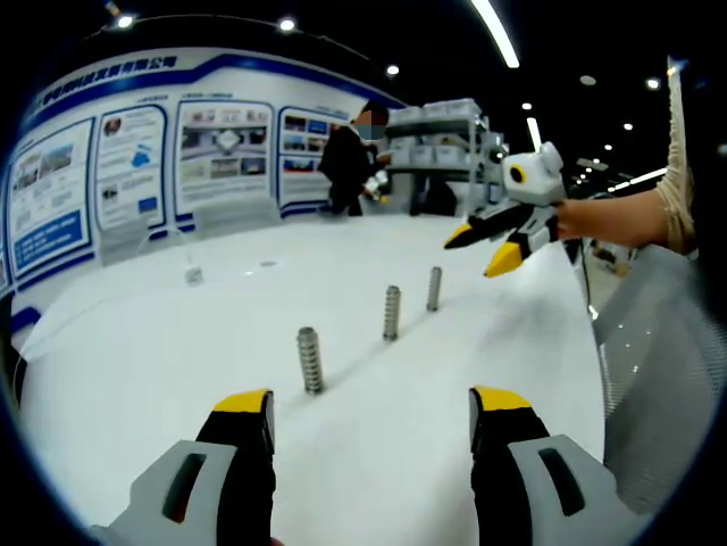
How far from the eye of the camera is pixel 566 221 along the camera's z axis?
23.3cm

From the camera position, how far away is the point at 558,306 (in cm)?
31.5

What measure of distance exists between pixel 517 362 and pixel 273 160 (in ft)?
7.796

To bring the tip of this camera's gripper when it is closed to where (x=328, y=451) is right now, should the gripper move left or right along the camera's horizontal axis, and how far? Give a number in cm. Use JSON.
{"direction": "left", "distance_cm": 2.8}

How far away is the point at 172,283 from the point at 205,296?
140mm

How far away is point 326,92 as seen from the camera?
2.076m

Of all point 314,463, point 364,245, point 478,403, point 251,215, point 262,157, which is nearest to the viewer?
point 478,403

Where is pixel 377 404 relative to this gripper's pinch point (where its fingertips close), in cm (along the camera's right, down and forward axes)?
(0.4, 3.7, 5.2)

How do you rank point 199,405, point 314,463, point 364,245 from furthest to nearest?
1. point 364,245
2. point 199,405
3. point 314,463

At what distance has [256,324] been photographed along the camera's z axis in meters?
0.267

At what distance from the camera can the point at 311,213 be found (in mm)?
2437

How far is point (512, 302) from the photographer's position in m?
0.337

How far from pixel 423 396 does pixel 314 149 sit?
259.9 centimetres

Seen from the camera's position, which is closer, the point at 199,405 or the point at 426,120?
the point at 199,405

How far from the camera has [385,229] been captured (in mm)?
954

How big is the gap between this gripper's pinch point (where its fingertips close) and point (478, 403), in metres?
0.054

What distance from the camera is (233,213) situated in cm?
95.7

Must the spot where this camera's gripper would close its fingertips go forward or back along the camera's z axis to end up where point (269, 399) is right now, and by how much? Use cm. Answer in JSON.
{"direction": "back", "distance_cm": 1.9}

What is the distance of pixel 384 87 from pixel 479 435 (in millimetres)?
3728

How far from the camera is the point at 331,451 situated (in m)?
0.126

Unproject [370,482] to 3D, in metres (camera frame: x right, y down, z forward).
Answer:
(0.002, 0.120, 0.105)

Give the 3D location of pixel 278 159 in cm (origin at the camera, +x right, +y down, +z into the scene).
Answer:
(-84.9, -114.9, 200.0)

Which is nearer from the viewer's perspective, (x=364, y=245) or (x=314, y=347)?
(x=314, y=347)

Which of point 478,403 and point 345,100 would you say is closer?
point 478,403

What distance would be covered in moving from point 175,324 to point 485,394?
34.8 cm

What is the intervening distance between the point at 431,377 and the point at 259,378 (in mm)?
152

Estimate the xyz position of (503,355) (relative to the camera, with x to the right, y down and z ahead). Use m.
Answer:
(0.145, 0.080, 0.217)
